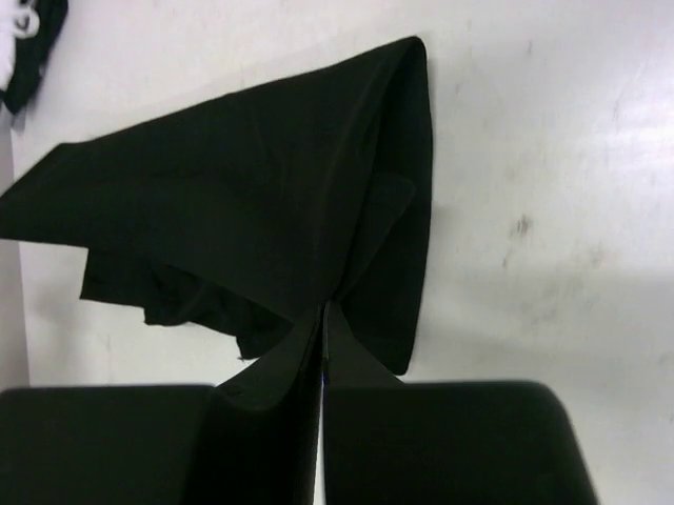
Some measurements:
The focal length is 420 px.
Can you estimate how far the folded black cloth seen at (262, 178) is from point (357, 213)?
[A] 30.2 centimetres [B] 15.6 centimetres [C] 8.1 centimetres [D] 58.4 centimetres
C
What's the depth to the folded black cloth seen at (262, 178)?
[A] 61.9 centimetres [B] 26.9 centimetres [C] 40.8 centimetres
B
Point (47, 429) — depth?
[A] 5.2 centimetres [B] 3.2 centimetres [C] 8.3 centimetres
B
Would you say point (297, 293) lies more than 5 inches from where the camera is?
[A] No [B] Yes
B
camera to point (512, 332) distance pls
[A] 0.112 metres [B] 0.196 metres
B
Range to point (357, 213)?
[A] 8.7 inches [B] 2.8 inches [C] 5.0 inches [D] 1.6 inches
A
